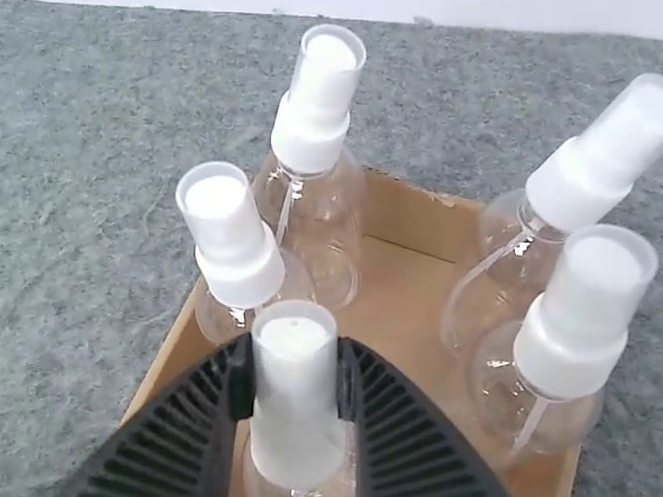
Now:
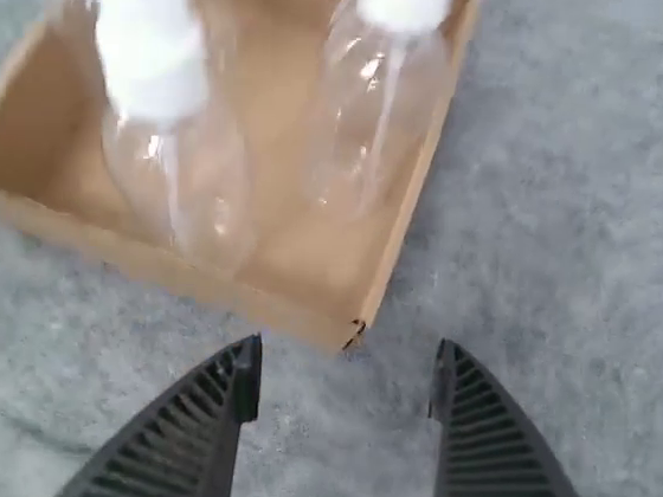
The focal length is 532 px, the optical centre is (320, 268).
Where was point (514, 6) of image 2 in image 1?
[634, 209]
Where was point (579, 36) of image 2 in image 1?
out of view
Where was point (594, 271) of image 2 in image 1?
out of view
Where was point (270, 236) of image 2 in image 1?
hidden
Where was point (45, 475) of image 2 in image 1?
out of view
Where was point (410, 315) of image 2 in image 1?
out of view
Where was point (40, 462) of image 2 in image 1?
out of view
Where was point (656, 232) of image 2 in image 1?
out of view
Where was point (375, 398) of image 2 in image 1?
out of view
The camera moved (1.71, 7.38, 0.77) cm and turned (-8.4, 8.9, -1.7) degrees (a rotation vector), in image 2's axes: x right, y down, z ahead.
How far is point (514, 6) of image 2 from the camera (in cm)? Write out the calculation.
Same point in image 1: (634, 209)
Lens distortion: small
With the camera's turn undone = (634, 209) rotated by (8.4, -8.9, 1.7) degrees = (540, 143)
Parallax in y = 143 - 6 = 137 px
Pixels from centre = 143 - 268 = -125 px
Depth = (focal length * move down - pixels from centre * move ahead) / parallax = (532 * 7.38 - (-125) * 0.77) / 137 = (3926.16 - (-96.25)) / 137 = 4022.41 / 137 = 29.4 cm
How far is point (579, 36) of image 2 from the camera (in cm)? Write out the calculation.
Same point in image 1: out of view, so can't triangulate
Estimated depth: about 29.1 cm
